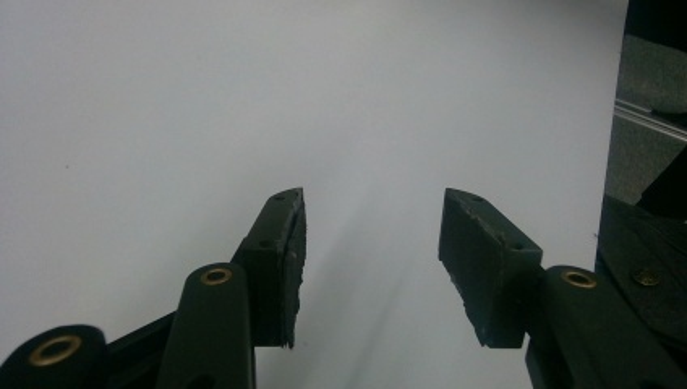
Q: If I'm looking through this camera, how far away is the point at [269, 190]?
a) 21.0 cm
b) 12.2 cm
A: a) 21.0 cm
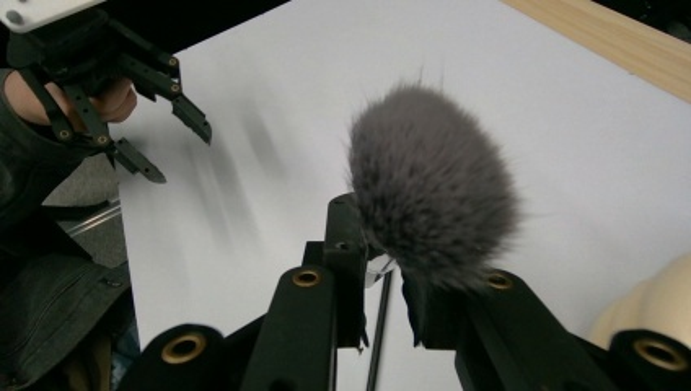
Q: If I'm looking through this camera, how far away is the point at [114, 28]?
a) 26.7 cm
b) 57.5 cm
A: a) 26.7 cm
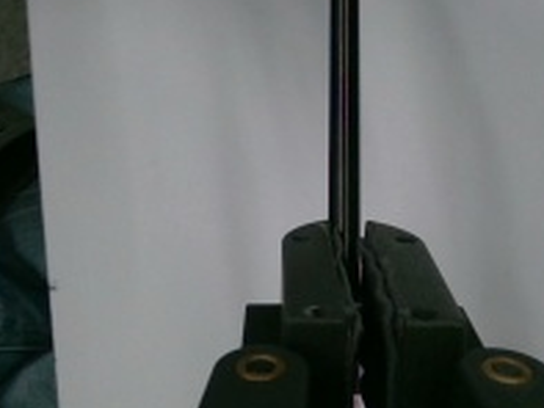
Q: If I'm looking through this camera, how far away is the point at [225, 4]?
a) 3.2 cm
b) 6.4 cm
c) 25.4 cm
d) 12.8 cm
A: c) 25.4 cm
